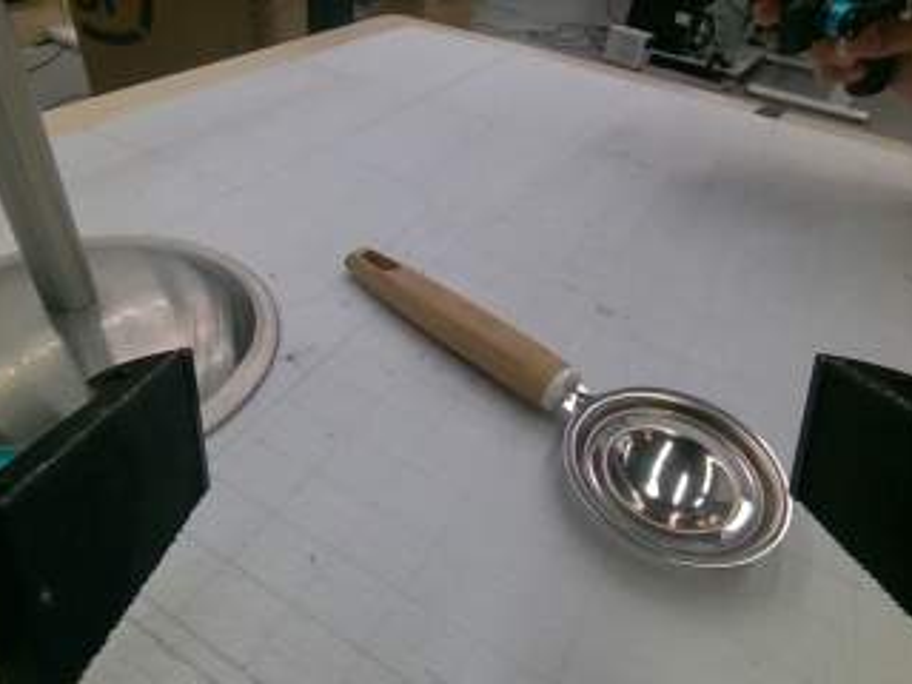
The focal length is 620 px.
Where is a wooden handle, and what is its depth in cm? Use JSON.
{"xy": [497, 349], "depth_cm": 23.7}
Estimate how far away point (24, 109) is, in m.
0.185
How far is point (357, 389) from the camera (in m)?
0.237
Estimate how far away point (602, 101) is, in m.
0.536
